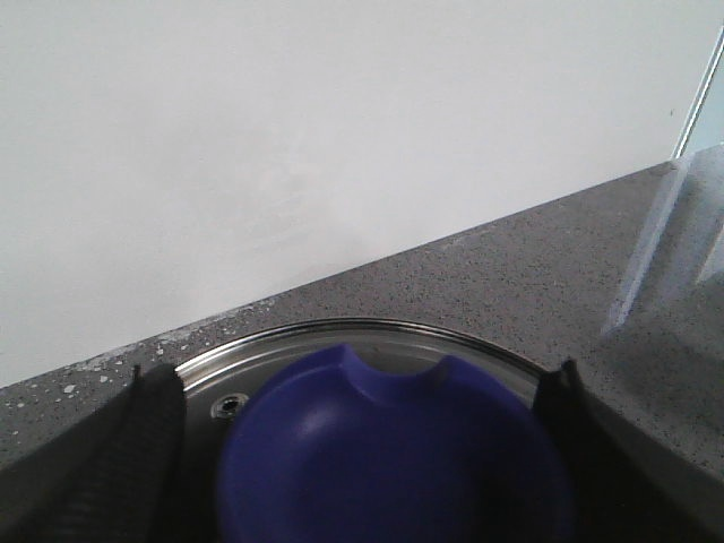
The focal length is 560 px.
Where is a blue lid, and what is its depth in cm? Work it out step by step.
Pixel: (345, 451)
Endpoints: (225, 444), (551, 444)
Size in pixels = 551 - 225 = 326 px
Physical size ≈ 5.1 cm
Distance = focal length * physical size / size in pixels = 560 * 5.1 / 326 = 8.8 cm
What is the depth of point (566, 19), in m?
0.442
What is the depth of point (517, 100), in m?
0.459
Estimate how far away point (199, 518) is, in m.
0.102
